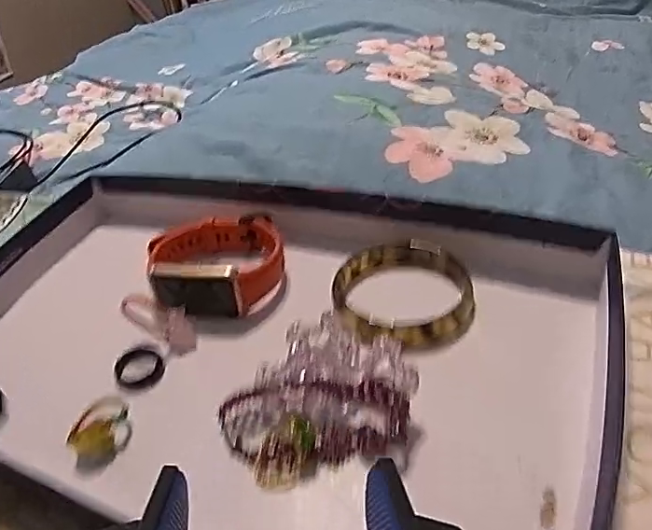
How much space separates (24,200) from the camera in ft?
1.266

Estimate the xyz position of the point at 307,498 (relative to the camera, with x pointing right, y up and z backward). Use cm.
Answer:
(-0.5, -7.7, -17.8)

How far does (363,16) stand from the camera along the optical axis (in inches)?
35.14

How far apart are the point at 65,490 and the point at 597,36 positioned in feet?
3.719

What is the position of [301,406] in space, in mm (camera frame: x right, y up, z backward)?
(-8, -50, -199)

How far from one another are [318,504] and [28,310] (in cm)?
19.9

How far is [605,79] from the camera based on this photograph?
2.503 feet

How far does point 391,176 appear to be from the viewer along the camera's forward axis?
47.9 centimetres

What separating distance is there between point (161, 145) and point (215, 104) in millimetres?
94

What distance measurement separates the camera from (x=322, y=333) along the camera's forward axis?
0.767 feet

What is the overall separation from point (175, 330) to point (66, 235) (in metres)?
0.130

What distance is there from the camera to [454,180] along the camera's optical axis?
0.470 m

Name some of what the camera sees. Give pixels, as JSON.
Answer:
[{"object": "yellow-brown bangle", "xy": [402, 292]}, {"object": "orange watch", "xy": [220, 264]}, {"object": "yellow-green ring", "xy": [99, 427]}, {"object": "black ring", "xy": [141, 367]}]

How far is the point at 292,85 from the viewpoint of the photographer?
2.067 ft

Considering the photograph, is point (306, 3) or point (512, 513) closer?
point (512, 513)

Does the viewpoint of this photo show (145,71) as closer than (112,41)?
Yes

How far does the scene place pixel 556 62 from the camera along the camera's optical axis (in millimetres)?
800

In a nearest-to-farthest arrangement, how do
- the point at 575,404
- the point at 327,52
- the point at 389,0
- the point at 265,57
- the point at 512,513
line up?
the point at 512,513
the point at 575,404
the point at 327,52
the point at 265,57
the point at 389,0
